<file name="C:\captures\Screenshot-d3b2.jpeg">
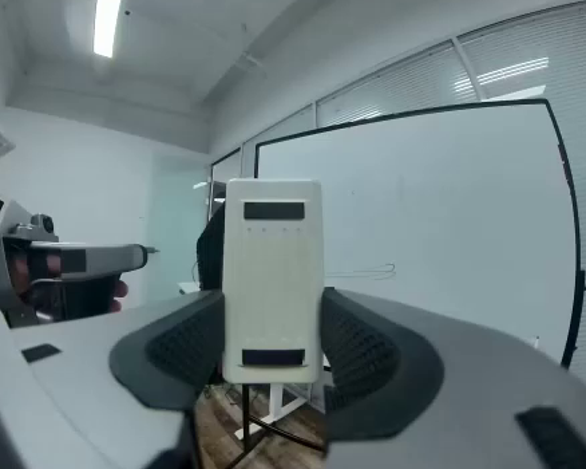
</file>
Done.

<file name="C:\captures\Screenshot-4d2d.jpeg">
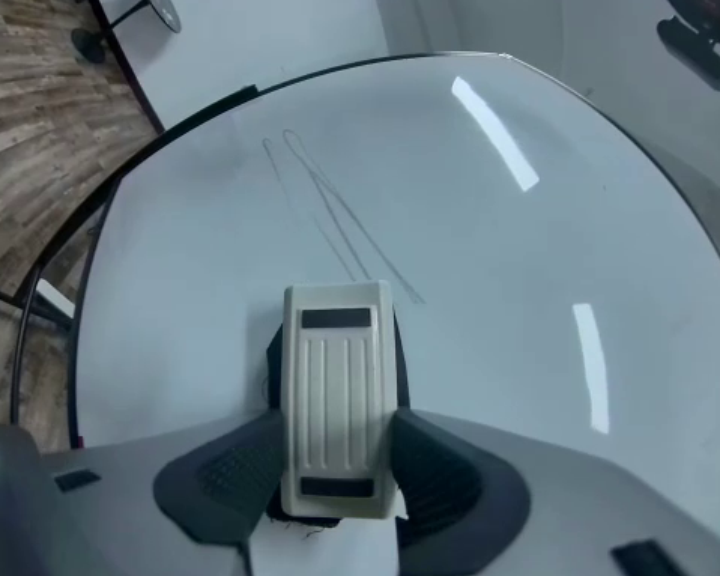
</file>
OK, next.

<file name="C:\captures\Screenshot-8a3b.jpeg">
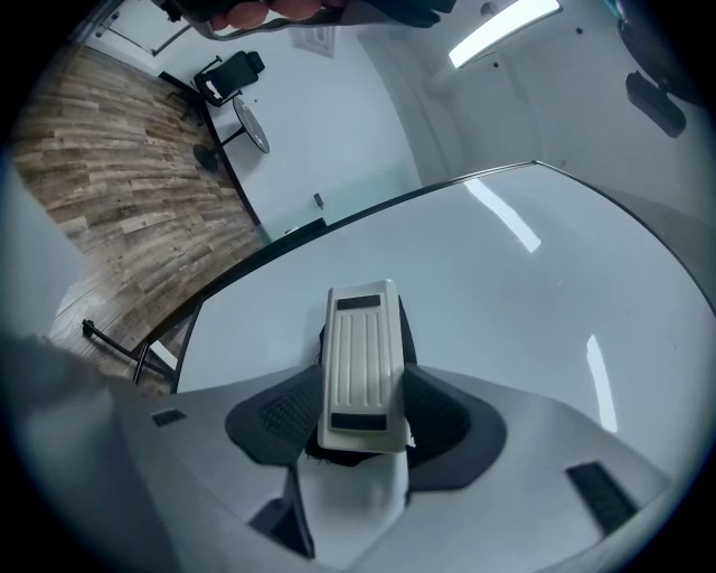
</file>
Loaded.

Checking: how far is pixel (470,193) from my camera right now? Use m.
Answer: 0.229 m
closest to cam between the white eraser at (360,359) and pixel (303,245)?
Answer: the white eraser at (360,359)
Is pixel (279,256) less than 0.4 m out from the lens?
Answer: yes
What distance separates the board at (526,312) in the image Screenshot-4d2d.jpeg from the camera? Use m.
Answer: 0.126 m
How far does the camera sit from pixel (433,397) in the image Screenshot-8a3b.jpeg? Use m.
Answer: 0.064 m
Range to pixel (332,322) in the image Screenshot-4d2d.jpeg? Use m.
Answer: 0.098 m
